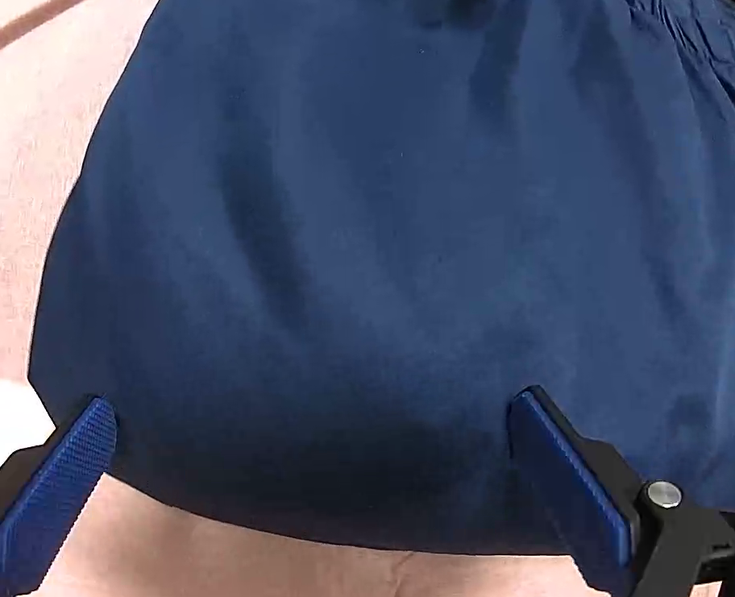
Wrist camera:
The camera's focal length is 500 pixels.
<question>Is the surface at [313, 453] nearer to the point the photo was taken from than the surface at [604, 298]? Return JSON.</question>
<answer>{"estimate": true}</answer>
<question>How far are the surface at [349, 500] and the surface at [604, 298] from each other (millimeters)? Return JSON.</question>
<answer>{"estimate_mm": 106}</answer>
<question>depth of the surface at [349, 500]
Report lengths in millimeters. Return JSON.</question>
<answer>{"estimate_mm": 129}</answer>
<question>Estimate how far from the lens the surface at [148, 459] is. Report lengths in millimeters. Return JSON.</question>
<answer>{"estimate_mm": 129}</answer>
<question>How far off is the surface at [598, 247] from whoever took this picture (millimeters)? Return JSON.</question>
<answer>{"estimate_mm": 164}</answer>
